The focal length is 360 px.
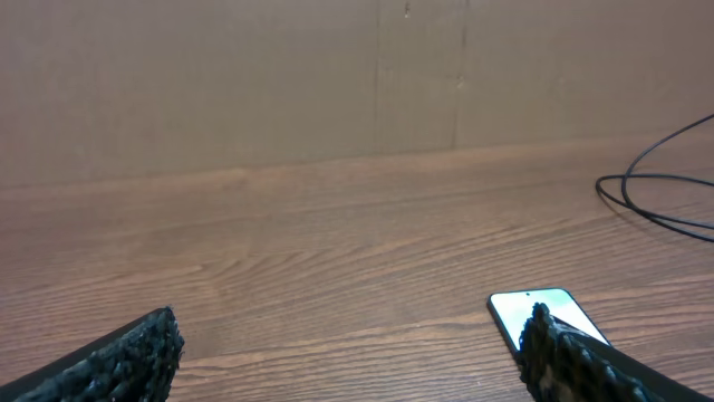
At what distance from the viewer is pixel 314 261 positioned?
388 mm

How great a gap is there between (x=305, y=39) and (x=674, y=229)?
54.4cm

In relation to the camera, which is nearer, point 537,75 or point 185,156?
point 185,156

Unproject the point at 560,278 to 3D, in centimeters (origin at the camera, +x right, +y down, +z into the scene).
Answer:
(20.1, 7.6, 35.8)

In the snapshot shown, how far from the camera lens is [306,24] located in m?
0.531

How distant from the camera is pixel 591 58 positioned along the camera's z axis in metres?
0.633

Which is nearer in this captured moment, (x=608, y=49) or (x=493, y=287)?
(x=493, y=287)

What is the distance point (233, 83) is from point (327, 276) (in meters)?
0.352

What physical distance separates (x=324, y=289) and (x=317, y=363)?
0.269 feet

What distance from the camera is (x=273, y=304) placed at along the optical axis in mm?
335

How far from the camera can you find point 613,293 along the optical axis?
33.8 cm

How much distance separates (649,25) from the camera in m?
0.625

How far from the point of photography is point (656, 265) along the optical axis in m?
0.372

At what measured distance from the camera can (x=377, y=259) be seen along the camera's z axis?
1.277 feet

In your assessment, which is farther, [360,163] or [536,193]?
[360,163]

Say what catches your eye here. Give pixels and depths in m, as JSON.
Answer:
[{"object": "plain brown wall", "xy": [223, 91], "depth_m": 0.552}]

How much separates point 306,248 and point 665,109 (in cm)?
76.5

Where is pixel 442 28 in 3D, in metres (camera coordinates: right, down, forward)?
(0.133, -0.273, 0.568)
